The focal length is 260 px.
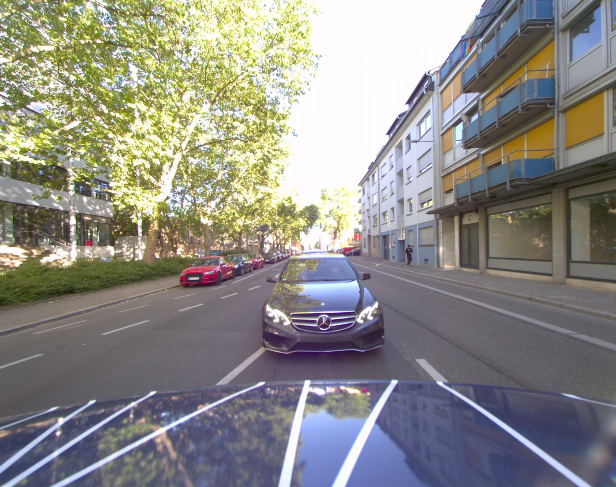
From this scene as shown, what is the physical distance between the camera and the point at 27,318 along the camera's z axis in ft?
22.7

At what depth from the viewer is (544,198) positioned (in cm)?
965

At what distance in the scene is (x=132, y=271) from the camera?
43.4 feet

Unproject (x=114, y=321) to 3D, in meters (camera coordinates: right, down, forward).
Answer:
(-5.16, 2.08, 6.80)

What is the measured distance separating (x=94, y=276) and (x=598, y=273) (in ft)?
59.6

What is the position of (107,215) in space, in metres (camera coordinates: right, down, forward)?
(-21.13, -2.87, 27.27)

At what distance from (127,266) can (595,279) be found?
65.0 ft

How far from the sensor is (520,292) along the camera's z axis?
883cm

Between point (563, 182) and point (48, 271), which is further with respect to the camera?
point (48, 271)

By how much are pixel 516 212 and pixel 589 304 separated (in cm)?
535

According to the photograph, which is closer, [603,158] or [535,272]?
[603,158]

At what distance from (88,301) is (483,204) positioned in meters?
17.6

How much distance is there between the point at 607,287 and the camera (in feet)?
24.8

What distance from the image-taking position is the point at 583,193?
8320 mm

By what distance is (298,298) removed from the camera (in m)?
4.14

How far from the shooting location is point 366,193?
135ft

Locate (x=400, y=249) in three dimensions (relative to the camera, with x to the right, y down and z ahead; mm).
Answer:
(9387, 666, 26060)

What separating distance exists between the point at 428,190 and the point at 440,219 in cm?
297

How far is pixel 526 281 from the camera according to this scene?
34.3ft

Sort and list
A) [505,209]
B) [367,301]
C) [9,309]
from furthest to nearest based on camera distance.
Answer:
[505,209]
[9,309]
[367,301]

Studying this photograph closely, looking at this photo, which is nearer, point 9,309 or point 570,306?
point 570,306

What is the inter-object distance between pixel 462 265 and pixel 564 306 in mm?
8550

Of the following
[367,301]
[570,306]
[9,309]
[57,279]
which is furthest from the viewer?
[57,279]
